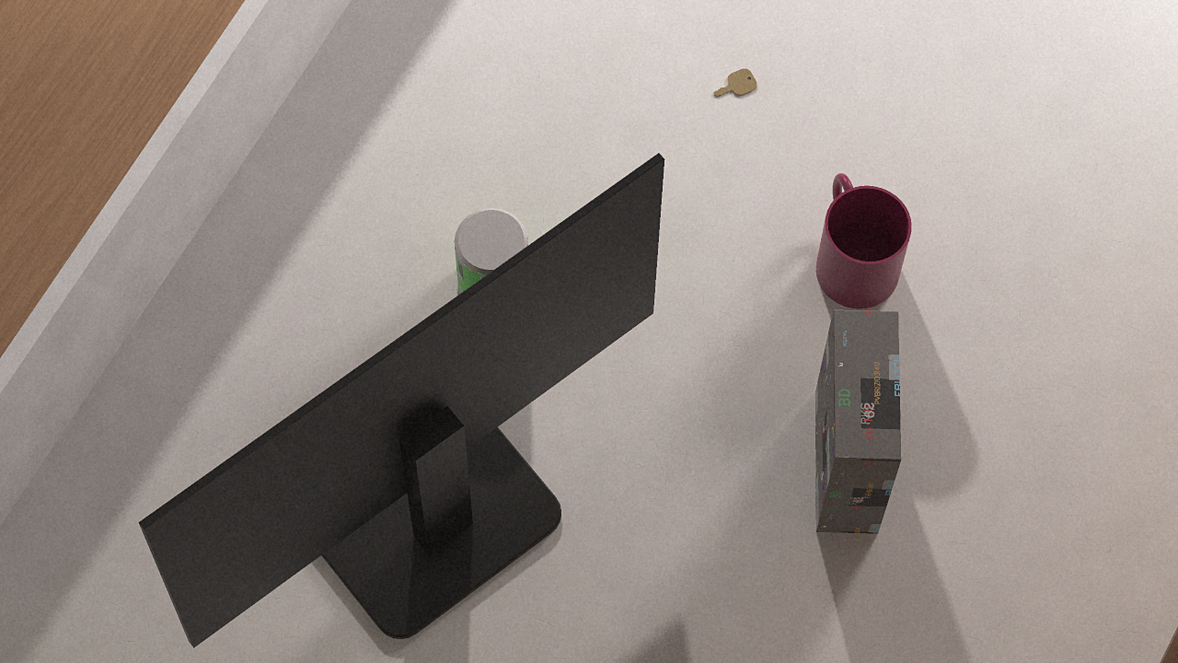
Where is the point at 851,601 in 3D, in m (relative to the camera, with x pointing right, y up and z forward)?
(0.260, -0.267, 2.799)

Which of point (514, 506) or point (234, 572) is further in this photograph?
point (514, 506)

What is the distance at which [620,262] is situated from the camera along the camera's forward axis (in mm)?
2593

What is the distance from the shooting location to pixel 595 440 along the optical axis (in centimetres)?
286.3

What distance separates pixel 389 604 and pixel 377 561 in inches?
1.83

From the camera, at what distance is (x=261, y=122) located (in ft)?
9.767

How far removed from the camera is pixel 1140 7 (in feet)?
10.051

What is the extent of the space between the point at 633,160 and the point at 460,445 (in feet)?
1.656

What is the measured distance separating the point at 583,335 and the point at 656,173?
0.852 feet

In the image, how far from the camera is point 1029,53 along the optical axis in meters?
3.041

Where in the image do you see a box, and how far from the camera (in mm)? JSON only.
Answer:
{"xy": [858, 421], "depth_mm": 2646}

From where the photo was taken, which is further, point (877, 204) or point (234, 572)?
point (877, 204)

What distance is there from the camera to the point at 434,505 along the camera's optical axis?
269.1 cm

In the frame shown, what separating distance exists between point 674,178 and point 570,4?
0.774 feet

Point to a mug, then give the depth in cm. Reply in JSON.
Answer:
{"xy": [862, 244], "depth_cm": 294.6}

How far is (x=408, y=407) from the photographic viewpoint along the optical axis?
99.03 inches

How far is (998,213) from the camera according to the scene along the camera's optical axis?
2.966 m

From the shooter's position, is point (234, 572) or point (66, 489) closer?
point (234, 572)

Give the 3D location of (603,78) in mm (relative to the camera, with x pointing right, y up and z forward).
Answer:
(15, 270, 3025)
